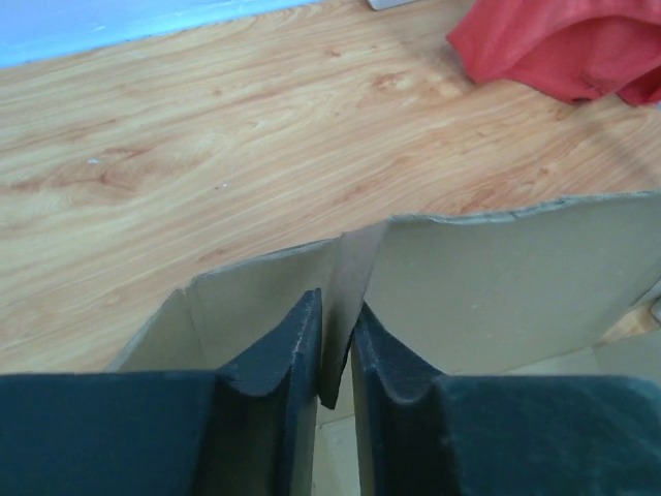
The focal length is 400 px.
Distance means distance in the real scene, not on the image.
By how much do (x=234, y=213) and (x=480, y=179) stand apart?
26.1 cm

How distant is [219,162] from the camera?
0.375 m

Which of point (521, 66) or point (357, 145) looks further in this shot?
point (521, 66)

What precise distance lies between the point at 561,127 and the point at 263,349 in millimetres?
536

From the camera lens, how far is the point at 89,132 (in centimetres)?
36.0

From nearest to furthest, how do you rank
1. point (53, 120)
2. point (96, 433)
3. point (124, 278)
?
1. point (96, 433)
2. point (124, 278)
3. point (53, 120)

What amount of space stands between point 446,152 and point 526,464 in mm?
442

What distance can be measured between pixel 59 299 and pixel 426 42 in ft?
1.623

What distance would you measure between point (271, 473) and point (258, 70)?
447 millimetres

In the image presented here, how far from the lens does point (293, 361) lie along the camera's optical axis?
0.085m

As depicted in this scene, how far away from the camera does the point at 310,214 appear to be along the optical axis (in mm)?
371

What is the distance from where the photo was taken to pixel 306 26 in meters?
0.483

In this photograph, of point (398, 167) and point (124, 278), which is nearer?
point (124, 278)

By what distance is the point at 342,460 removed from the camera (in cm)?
28.6

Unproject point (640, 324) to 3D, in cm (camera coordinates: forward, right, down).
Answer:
(37.8, 28.9, 7.0)

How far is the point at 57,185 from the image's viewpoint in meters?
0.333

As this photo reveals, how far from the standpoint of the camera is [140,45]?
0.417m

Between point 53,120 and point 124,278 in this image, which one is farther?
point 53,120

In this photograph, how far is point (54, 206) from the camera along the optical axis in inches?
12.78

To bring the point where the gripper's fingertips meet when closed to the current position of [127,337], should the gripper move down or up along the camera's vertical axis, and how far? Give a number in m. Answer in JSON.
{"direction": "down", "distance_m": 0.044}

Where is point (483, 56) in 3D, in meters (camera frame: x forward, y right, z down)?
(0.450, 0.166, -0.220)

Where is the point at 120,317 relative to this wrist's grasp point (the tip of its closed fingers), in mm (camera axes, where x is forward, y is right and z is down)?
(150, -161, 31)

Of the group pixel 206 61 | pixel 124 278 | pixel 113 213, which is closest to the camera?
pixel 124 278

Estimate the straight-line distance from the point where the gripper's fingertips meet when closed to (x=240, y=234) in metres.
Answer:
0.218

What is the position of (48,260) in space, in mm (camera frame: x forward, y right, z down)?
(306, -221, 7)

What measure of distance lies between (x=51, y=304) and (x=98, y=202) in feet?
0.298

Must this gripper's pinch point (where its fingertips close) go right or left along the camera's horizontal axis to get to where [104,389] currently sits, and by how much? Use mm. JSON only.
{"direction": "left", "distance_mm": 19}
